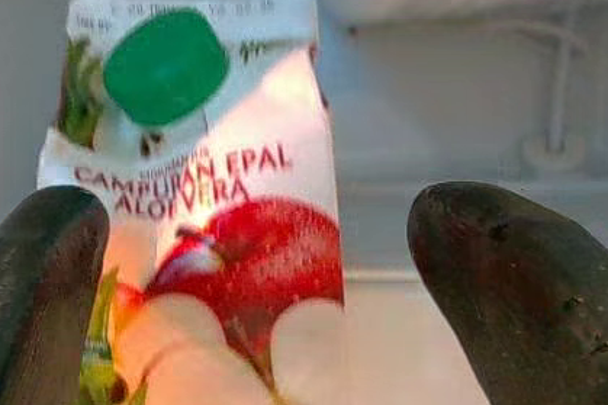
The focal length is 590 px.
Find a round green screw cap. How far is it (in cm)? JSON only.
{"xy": [169, 64], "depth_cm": 14.0}
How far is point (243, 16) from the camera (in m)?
0.150
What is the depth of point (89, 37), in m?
0.160
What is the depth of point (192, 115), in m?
0.136
